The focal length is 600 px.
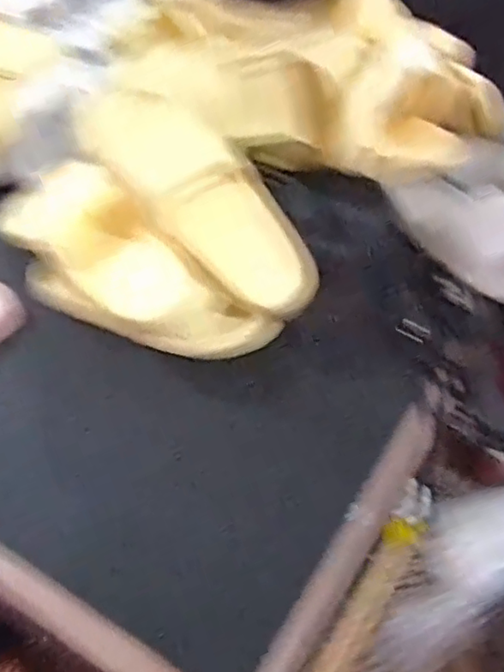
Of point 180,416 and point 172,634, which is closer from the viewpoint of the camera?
point 172,634

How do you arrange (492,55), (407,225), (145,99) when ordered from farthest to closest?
(492,55), (407,225), (145,99)

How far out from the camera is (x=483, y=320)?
2.003ft

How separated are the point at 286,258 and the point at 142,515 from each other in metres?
0.281

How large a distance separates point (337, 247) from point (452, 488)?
269 mm

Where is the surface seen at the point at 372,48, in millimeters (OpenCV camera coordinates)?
(132, -309, 679)

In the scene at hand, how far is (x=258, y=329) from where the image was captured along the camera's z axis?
60.0 cm

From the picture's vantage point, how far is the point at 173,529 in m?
0.549

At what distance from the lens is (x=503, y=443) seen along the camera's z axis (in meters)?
0.528

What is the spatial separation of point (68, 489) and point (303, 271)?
0.991 ft

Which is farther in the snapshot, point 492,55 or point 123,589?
point 492,55

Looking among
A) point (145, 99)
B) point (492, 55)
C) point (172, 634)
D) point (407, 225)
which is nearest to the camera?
point (172, 634)

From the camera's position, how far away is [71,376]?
22.61 inches

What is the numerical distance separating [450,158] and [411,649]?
57.2 cm

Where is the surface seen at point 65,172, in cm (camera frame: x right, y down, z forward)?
(-21.4, -18.6, 72.0)

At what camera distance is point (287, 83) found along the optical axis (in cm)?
64.5

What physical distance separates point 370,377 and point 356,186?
197 millimetres

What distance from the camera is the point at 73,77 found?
754 millimetres

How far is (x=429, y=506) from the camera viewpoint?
0.547m

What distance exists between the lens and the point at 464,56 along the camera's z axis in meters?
0.765

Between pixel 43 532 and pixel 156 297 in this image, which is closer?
pixel 43 532

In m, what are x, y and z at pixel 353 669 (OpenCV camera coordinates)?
(0.082, 0.268, 0.459)

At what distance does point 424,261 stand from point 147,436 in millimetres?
338
